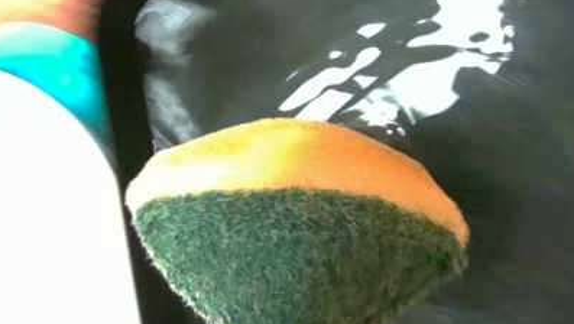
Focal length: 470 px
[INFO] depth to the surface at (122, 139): 0.18 meters
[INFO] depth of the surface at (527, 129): 0.15 meters
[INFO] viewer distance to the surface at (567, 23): 0.15 meters
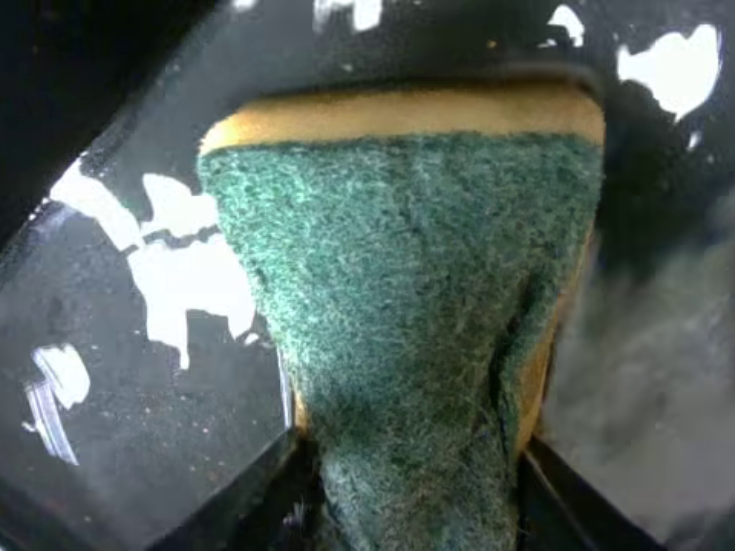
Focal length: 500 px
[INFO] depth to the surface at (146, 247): 0.11 meters
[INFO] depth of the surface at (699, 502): 0.10 meters
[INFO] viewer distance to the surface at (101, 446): 0.13 meters
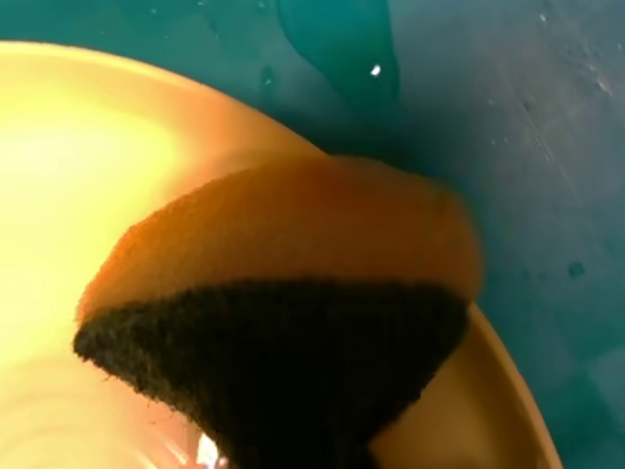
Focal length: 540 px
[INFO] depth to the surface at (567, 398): 0.09 meters
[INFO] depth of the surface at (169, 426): 0.10 meters
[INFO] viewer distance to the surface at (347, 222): 0.08 meters
